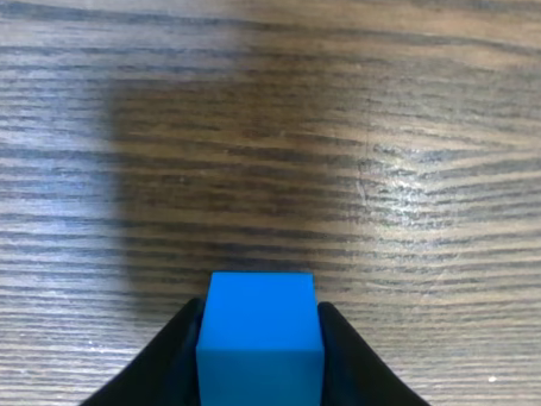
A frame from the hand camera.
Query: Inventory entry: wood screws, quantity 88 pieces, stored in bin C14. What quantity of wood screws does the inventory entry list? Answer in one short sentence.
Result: The entry lists 88 pieces of wood screws.
Query: Which one is less deep in the scene, point (503, 330) or point (300, 373)?
Result: point (300, 373)
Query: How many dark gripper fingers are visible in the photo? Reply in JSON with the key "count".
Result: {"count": 2}
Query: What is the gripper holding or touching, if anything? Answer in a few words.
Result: A blue block
Query: Quick one: depth of the blue cube near (259, 341)? A rough figure will do.
Result: about 3 inches
Query: Relative to the camera, is point (447, 325) nearer than point (485, 2)? (Y/N)
Result: N
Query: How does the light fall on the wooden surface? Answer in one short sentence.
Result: Light reflects off the wood on the left and right, with a darker shadow in the middle.
